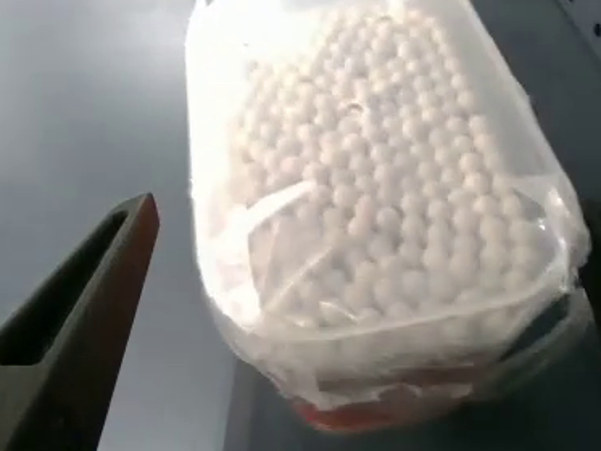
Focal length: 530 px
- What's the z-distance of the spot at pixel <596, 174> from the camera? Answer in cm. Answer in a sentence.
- The estimated depth of the spot at pixel <596, 174> from the camera is 18.1 cm.
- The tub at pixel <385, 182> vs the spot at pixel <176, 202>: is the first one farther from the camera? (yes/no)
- No
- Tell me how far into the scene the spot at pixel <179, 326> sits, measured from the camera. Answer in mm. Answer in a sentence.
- Looking through the camera, the spot at pixel <179, 326> is about 164 mm away.
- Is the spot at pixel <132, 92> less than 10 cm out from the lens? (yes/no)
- No
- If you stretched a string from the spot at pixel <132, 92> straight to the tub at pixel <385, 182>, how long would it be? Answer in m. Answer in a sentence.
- The 3D distance between the spot at pixel <132, 92> and the tub at pixel <385, 182> comes to 0.163 m.
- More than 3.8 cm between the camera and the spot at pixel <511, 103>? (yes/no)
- Yes
